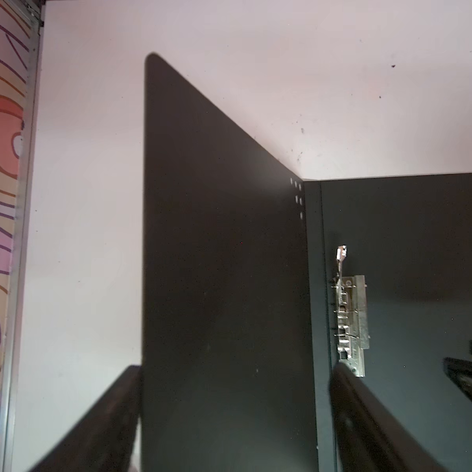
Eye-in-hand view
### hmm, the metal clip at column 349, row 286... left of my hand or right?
right

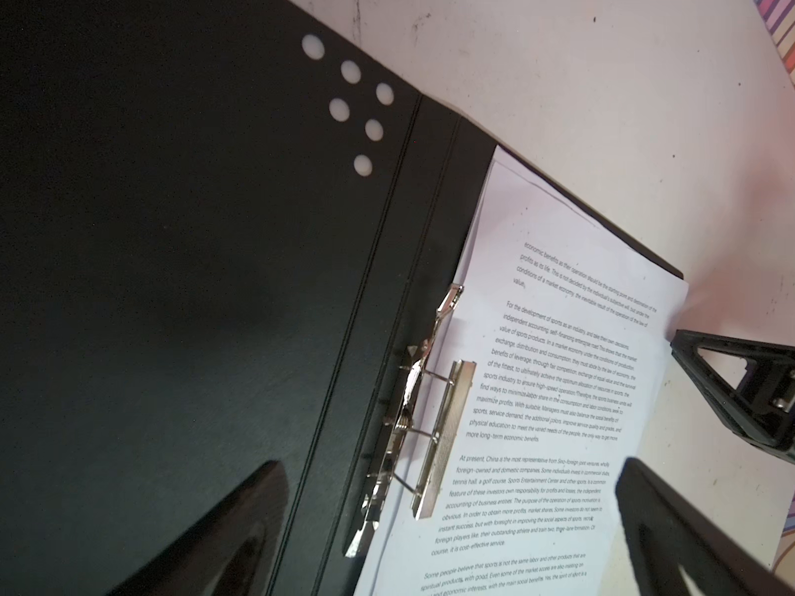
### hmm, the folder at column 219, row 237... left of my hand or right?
left

